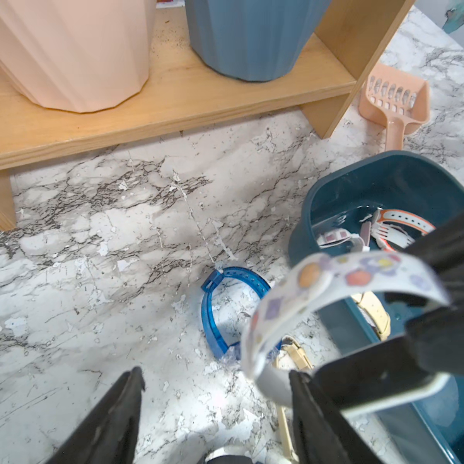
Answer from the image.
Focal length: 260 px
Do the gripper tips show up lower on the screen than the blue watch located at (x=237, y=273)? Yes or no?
Yes.
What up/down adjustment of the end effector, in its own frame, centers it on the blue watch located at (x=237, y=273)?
43 mm down.
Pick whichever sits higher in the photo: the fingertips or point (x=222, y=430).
The fingertips.
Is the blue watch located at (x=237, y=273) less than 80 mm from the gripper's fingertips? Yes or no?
No.
